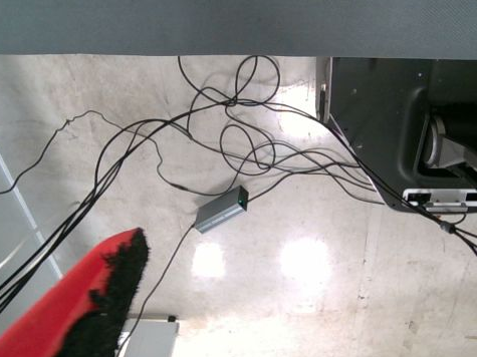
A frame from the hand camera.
* **measured depth of the small grey box:** 1.38m
* **approx. length of the small grey box:** 0.22m
